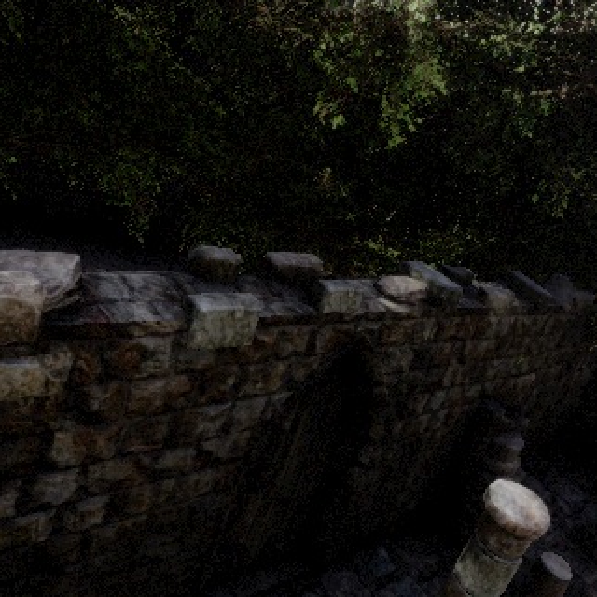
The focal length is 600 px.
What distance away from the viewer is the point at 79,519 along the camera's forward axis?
549cm

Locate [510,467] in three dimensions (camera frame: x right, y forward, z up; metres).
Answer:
(3.62, 9.55, -2.90)

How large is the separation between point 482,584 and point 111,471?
3.38 metres

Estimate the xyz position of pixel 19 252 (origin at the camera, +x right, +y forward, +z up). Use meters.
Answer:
(-1.77, 4.41, 0.28)

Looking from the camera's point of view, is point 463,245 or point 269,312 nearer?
point 269,312

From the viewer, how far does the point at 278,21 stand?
10.8 metres

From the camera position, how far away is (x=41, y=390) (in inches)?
177

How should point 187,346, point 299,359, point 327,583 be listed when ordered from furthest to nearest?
1. point 327,583
2. point 299,359
3. point 187,346

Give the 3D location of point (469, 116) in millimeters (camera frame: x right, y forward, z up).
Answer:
(2776, 9346, 2895)

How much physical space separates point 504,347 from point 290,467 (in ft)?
12.3

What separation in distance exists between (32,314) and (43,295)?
0.14 meters

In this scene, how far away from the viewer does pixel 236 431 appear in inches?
237

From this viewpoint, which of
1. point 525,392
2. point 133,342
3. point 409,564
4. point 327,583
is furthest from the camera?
point 525,392

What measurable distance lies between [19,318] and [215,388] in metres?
1.85

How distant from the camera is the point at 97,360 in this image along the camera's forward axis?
15.3 feet

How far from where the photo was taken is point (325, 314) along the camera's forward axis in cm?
586

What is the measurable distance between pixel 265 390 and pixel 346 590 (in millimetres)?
4444

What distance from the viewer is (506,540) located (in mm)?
4886

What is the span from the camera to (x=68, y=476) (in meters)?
5.13

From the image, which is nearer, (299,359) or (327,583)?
(299,359)

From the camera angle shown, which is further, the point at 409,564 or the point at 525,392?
the point at 525,392

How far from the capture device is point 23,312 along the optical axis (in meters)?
4.12

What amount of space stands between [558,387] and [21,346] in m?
9.94
